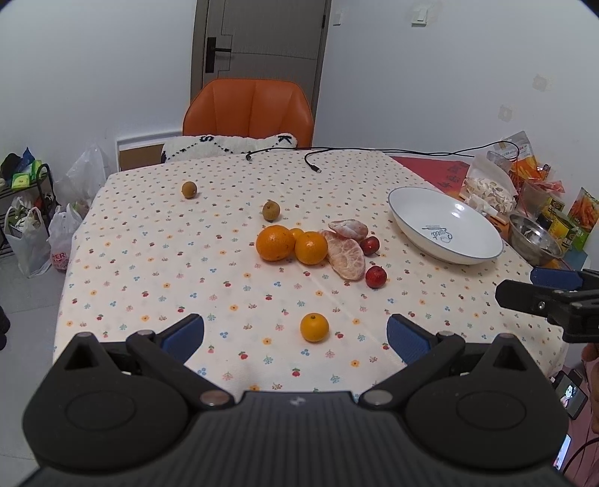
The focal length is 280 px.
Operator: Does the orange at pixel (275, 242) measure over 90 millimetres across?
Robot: no
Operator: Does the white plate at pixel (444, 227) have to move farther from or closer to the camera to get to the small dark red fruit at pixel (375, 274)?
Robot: closer
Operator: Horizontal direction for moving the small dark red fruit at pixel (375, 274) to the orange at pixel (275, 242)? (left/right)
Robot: left
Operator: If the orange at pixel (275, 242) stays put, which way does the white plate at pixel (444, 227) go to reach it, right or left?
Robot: left
